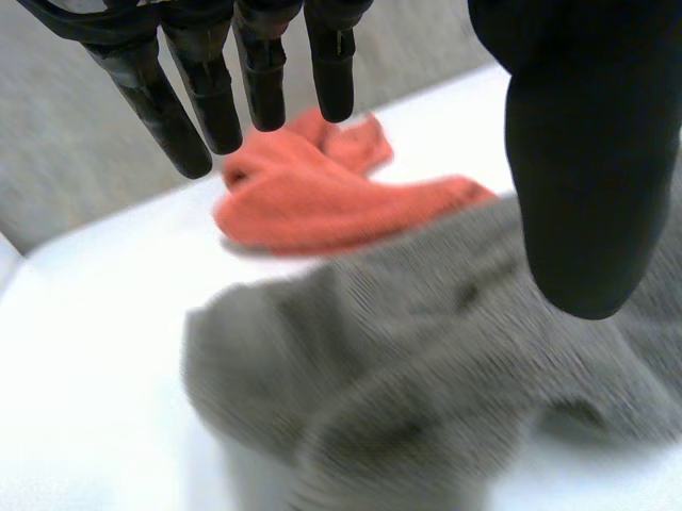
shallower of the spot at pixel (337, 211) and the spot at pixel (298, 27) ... The spot at pixel (337, 211).
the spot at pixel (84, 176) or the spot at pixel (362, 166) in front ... The spot at pixel (362, 166).
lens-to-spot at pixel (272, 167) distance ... 42.9 cm.
